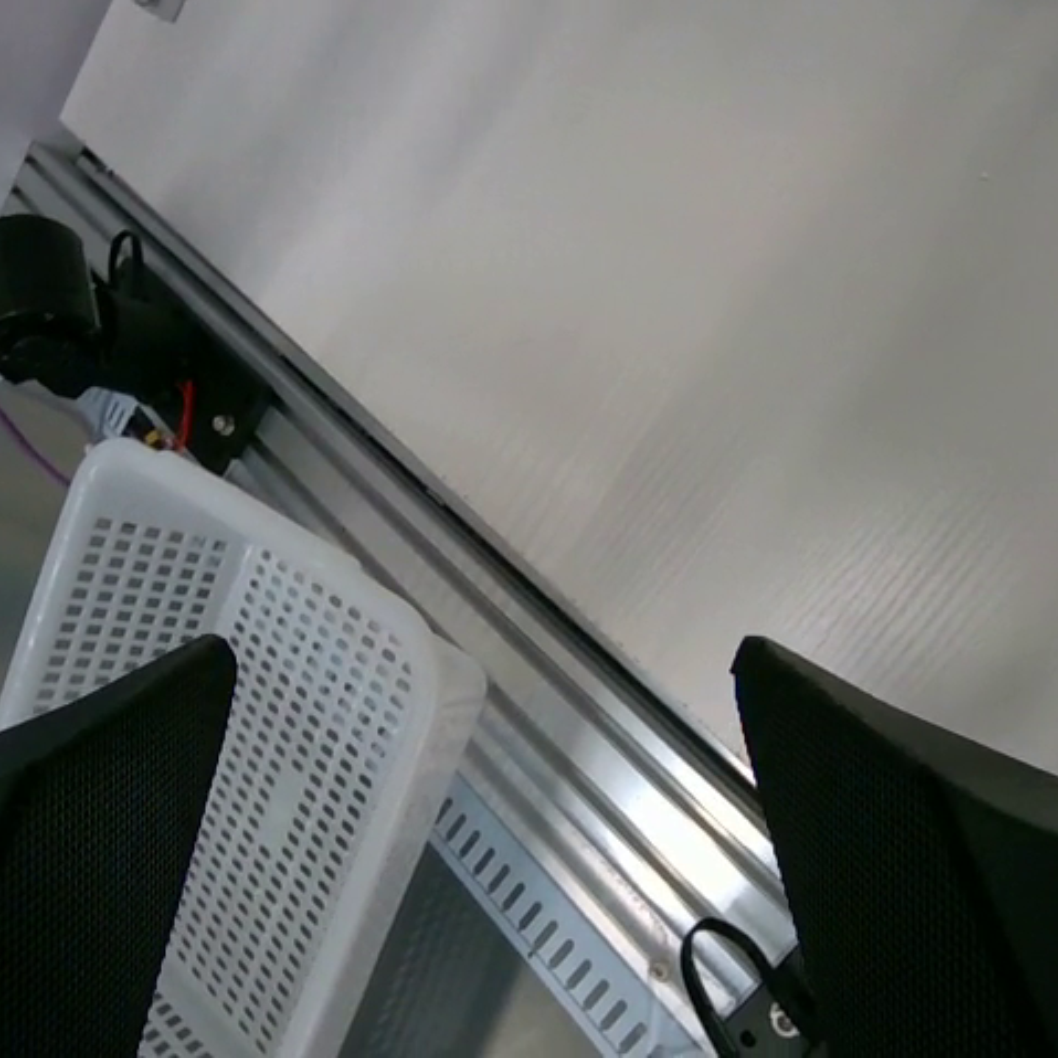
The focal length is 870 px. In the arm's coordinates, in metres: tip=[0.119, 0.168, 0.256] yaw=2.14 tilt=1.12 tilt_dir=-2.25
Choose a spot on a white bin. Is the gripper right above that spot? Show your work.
White bin: pixel (354, 716)
Where the gripper would land: (823, 640)
Error right in the picture ≈ -0.251 m
Error up in the picture ≈ -0.038 m
Picture right, in the arm's axes = (cos(yaw), sin(yaw)) = (cos(2.14), sin(2.14)) = (-0.539, 0.842)
Picture up, in the arm's axes = (-sin(yaw), cos(yaw)) = (-0.842, -0.539)
Move = error right × picture right + error up × picture up = -0.251 × (-0.539, 0.842) + (-0.038) × (-0.842, -0.539) = (0.167, -0.191) m
New position = tip + move = (0.119, 0.168) + (0.167, -0.191) = (0.286, -0.023) m
Distance to move = √(0.167² + (-0.191)²) = 0.254 m
Lined up (within 0.02 m)? 0.254 ≥ 0.02, so no
